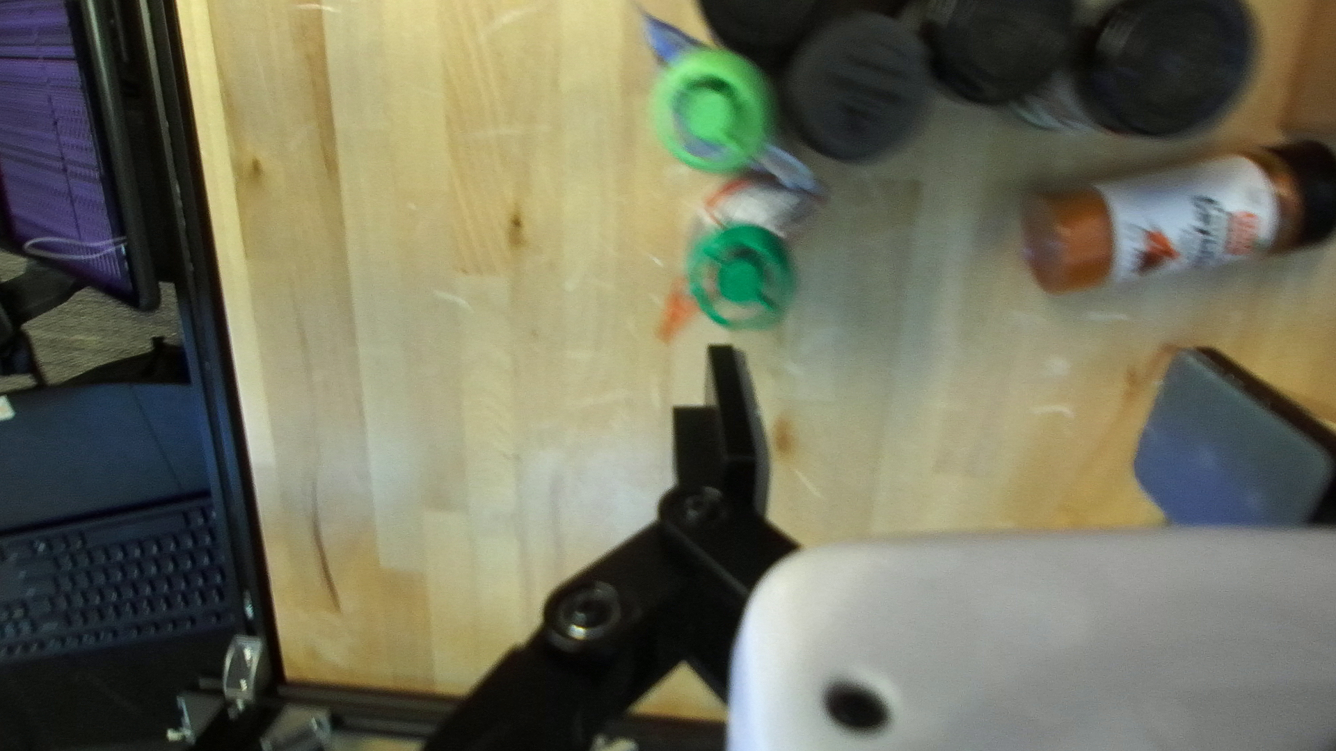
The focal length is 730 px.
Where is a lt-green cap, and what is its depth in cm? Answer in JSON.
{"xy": [712, 92], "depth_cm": 19.6}
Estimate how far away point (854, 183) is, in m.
0.34
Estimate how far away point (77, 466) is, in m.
0.69
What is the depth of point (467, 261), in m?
0.37
